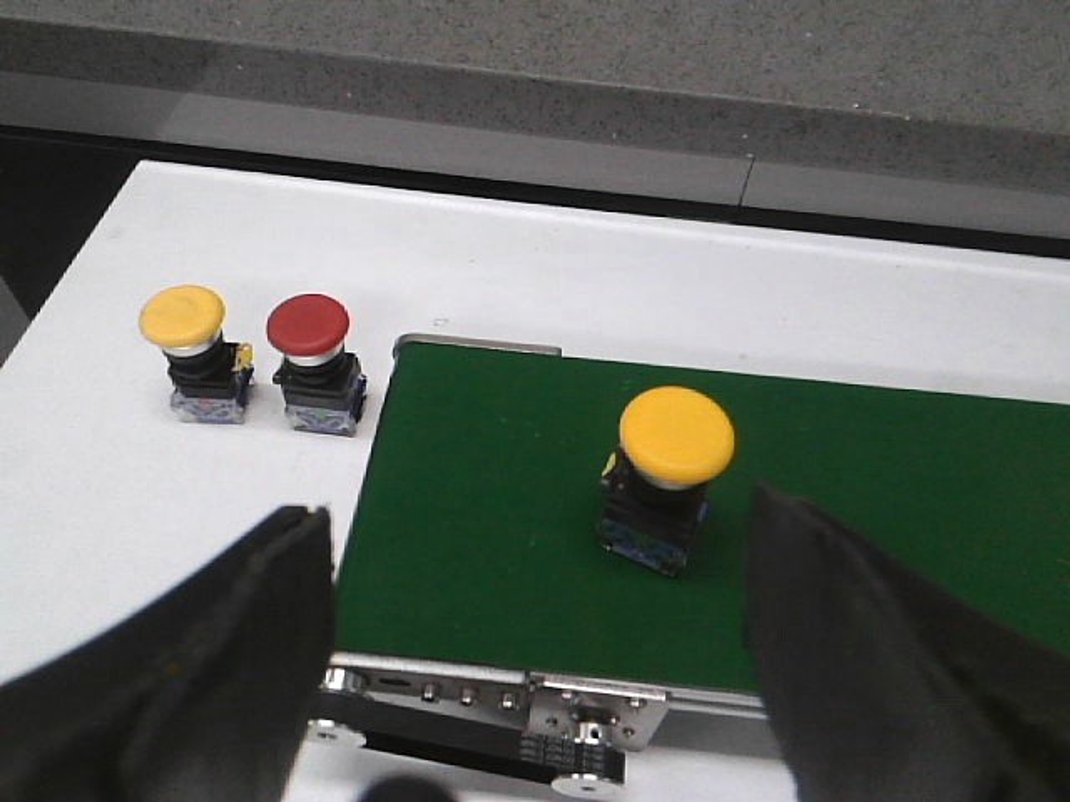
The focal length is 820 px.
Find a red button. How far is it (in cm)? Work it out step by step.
Position in the image: (306, 324)
Edge pixels: (268, 324), (348, 324)
Size in pixels = 348 - 268 = 80 px
Real size ~ 3.7 cm
Depth = focal length * real size / size in pixels = 820 * 3.7 / 80 = 37.9 cm
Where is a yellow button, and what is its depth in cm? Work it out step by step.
Position in the image: (677, 435)
Edge pixels: (621, 436), (733, 436)
Size in pixels = 733 - 621 = 112 px
Real size ~ 3.7 cm
Depth = focal length * real size / size in pixels = 820 * 3.7 / 112 = 27.1 cm
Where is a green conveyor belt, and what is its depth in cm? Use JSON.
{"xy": [473, 563], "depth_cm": 32.1}
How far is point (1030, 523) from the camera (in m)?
0.343
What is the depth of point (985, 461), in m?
0.361
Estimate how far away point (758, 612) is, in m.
0.114
